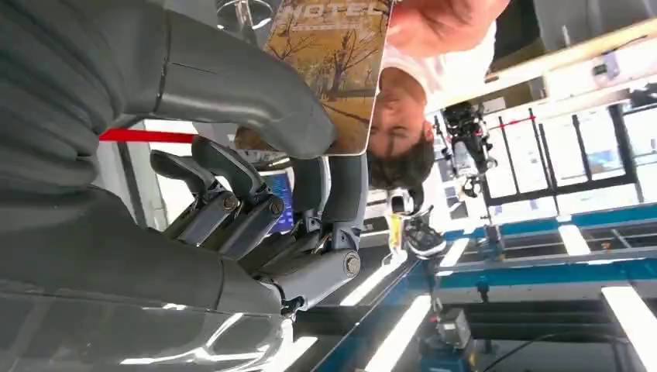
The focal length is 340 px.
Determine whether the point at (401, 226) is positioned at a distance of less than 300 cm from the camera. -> yes
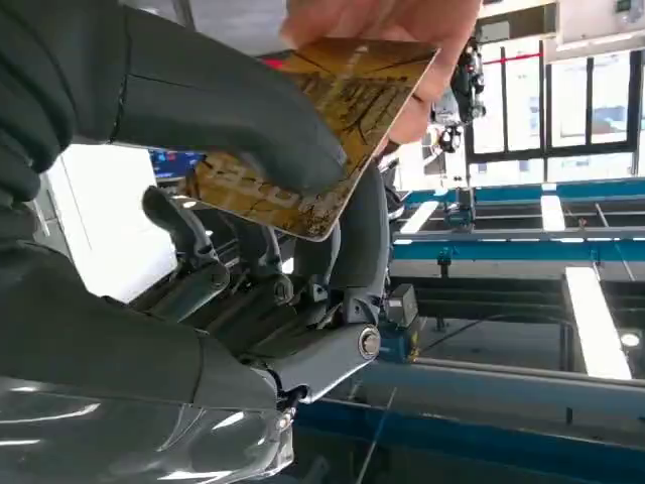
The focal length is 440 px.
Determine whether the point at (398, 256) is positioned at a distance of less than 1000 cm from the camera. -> yes
